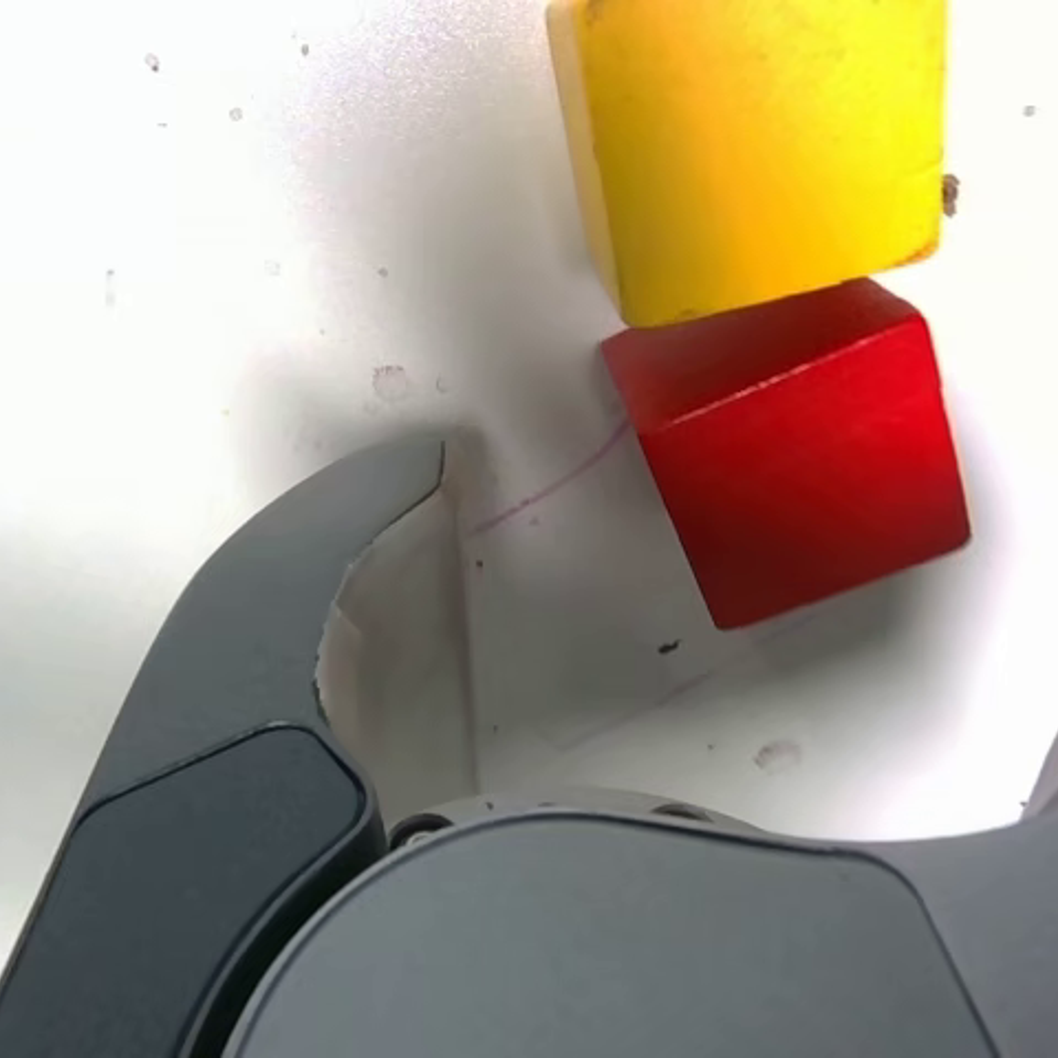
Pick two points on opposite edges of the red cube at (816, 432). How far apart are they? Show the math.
Real size ~ 4.0 cm
Opposite edges: (658, 488), (939, 389)
Apparent size = sqrt((939 - 658)**2 + (488 - 389)**2) = 298 px
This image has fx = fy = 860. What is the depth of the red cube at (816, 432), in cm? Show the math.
Depth = focal length * real size / apparent size = 860 * 4.0 / 298 = 11.5 cm
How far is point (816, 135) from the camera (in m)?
0.10
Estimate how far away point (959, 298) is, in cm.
15.0
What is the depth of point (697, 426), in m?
0.12
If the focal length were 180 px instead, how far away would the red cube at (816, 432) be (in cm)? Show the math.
Depth = focal length * real size / apparent size = 180 * 4.0 / 298 = 2.4 cm
